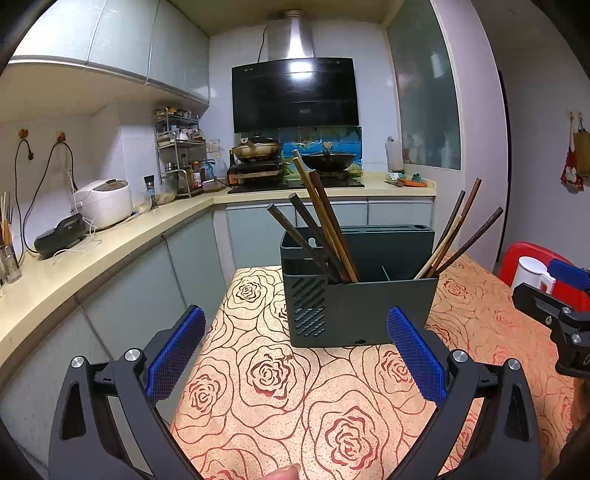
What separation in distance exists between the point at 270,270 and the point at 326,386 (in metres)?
0.350

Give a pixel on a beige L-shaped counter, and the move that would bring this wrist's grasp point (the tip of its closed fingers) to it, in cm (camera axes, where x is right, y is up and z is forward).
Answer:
[111, 236], offset (-65.6, 6.7, 49.1)

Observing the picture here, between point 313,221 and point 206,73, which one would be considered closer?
point 313,221

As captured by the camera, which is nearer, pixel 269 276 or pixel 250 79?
pixel 269 276

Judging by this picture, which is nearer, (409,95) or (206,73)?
(409,95)

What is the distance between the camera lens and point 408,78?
105.1 centimetres

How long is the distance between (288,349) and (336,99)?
4.924ft

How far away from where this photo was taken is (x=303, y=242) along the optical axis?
0.772ft

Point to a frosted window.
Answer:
(427, 99)

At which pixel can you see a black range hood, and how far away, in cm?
(295, 94), 127.3 cm

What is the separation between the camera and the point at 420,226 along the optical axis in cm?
30.1

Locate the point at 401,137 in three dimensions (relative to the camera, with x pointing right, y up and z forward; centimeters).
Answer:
(78.8, 79.4, 140.7)

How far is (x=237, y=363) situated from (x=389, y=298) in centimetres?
23.1

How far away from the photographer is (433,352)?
69mm

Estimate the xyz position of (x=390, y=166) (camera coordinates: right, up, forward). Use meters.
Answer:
(0.687, 0.561, 1.460)

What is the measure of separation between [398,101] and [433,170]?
2.324 feet

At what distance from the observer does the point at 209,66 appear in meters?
1.290

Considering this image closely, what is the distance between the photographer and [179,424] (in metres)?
0.185

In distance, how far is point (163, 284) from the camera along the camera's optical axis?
0.707 metres

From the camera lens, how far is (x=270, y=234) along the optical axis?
3.885 ft
